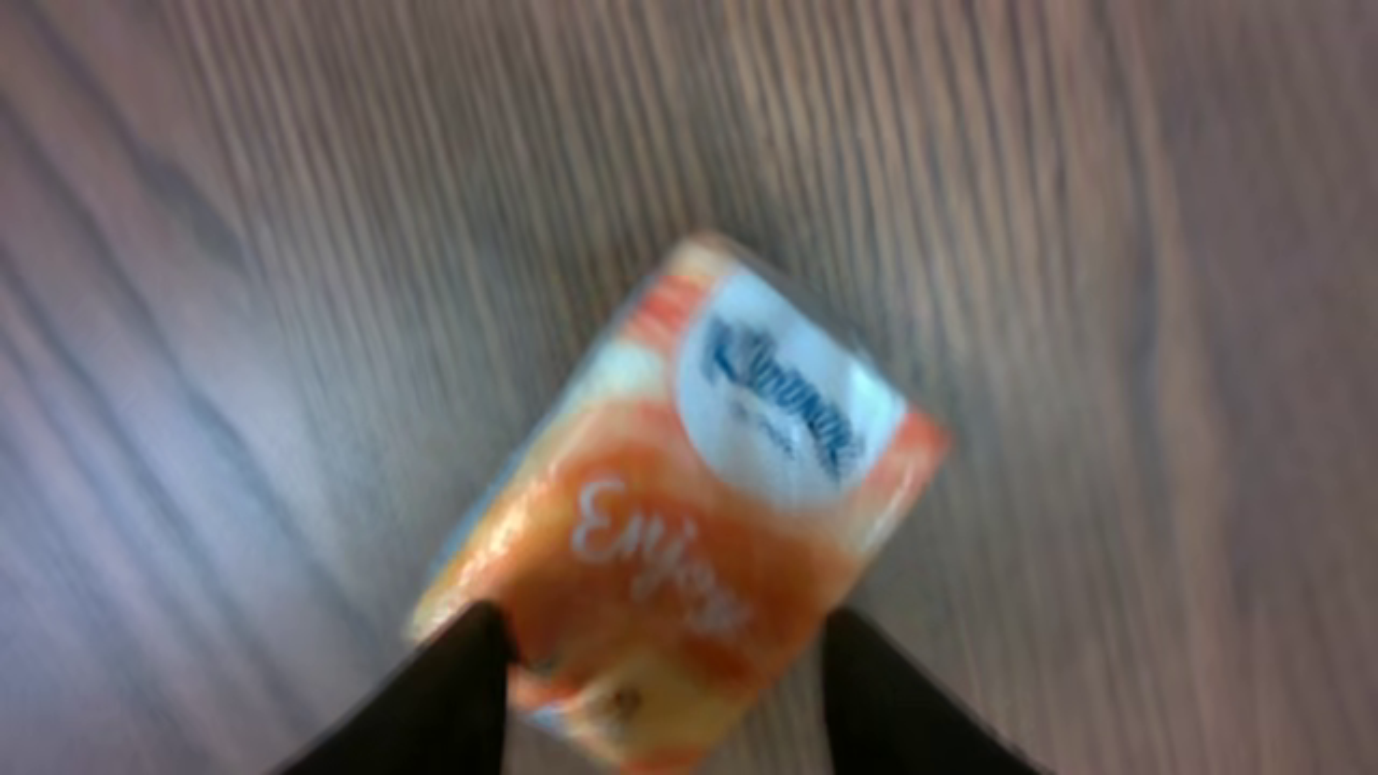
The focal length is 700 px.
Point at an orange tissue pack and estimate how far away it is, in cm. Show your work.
Position in the image: (690, 506)
Opposite edges: (534, 721), (830, 319)
Apparent size = √((830 − 534)² + (721 − 319)²) = 499 px
Real size ≈ 7.0 cm
Distance = focal length × real size / apparent size = 700 × 7.0 / 499 = 9.8 cm
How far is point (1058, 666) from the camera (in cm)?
13.7
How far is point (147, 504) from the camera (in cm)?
12.8
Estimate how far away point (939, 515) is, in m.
0.133
